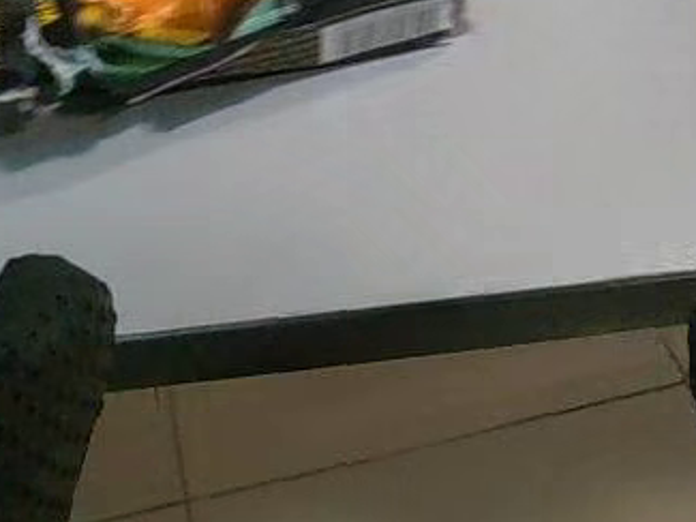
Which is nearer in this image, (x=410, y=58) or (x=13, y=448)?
(x=13, y=448)

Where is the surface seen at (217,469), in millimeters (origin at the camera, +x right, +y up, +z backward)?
(-129, -205, -855)

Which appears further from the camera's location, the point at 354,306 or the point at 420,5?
the point at 420,5

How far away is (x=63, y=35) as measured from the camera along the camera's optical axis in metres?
0.16

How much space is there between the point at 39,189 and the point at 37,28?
0.101 ft

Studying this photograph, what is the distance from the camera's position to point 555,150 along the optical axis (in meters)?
0.17

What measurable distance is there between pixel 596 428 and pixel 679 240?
75.3 cm

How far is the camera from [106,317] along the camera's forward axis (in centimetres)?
9.5

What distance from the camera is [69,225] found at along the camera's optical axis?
162mm

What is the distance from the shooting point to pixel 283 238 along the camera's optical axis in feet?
0.52

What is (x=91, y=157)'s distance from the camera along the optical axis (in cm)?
17.3

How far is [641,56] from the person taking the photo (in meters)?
0.19

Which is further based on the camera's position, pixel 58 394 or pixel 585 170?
pixel 585 170

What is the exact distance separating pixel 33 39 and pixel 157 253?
4.6 centimetres

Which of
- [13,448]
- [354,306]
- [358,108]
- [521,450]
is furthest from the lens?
[521,450]

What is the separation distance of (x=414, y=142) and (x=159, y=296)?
60 mm

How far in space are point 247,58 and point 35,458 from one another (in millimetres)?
117

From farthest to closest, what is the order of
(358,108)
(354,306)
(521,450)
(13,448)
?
(521,450) → (358,108) → (354,306) → (13,448)

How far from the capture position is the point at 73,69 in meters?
0.16

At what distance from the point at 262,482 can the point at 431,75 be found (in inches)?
28.17

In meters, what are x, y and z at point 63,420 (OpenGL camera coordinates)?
(-0.027, -0.015, -0.082)

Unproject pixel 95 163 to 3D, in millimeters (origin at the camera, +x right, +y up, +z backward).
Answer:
(-51, 20, -172)

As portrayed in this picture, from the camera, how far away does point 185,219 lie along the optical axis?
163 millimetres
